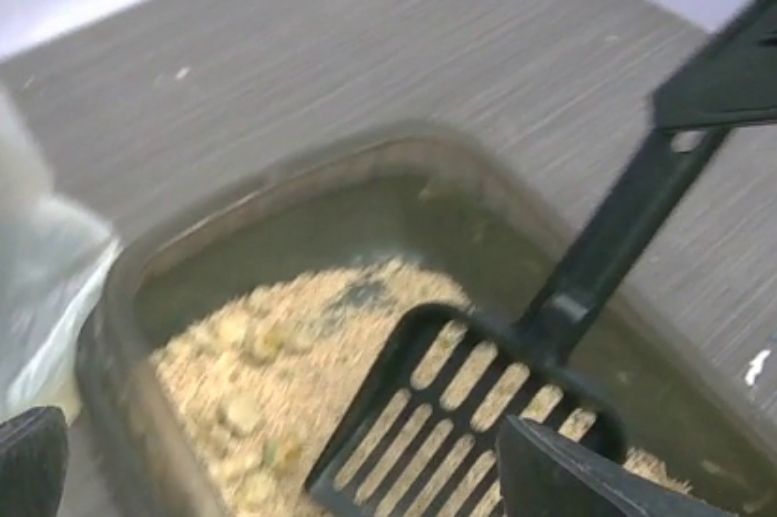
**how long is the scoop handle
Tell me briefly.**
8.7 centimeters or so.

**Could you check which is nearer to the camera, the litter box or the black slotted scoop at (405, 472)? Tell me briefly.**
The nearer one is the black slotted scoop.

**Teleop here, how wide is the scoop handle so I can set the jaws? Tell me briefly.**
Close to 2.0 centimeters.

